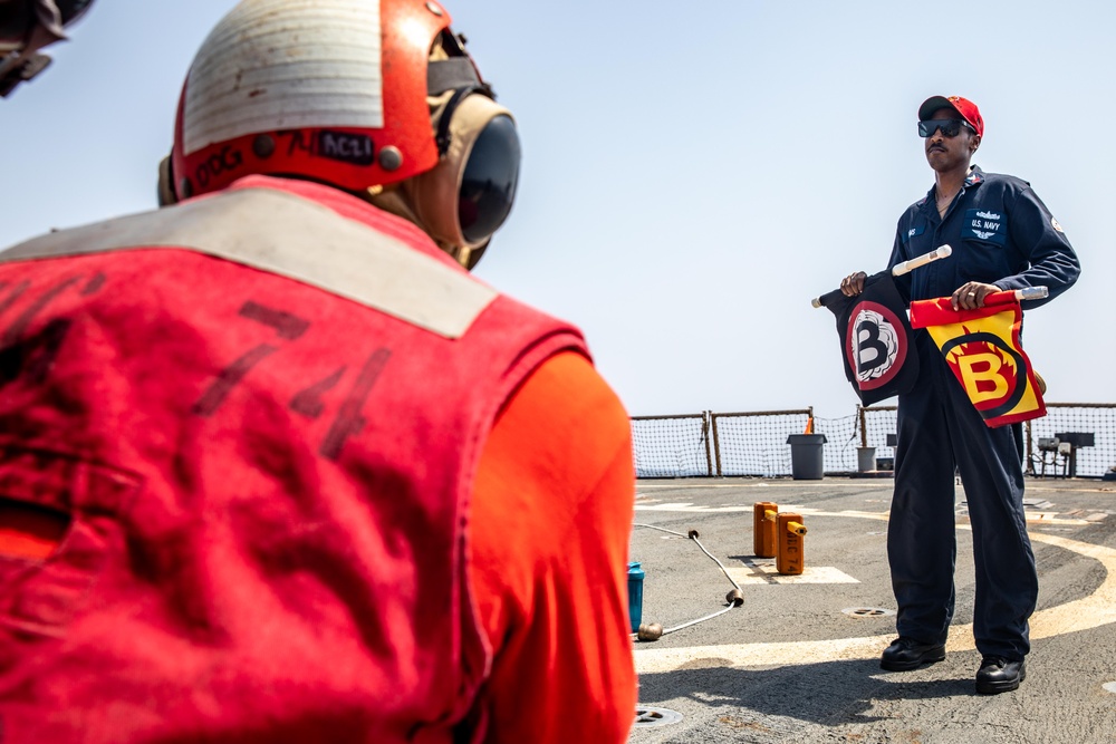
What length does the black flag pole have? Use a full sentence.
=> End to end, the black flag pole spans about 1.6 ft.
Say the depth of the red and yellow flag at (x=985, y=355). Use a full sentence.
=> The scene depth at the red and yellow flag at (x=985, y=355) is 15.6 ft.
How long is the red and yellow flag at (x=985, y=355) at its longest point? Use a full sentence.
=> End to end, the red and yellow flag at (x=985, y=355) spans about 1.5 ft.
Tell me how long the sailor in navy coveralls at (x=949, y=417) is, end to end. Use a full sentence.
=> In real life, the sailor in navy coveralls at (x=949, y=417) is about 5.9 ft long.
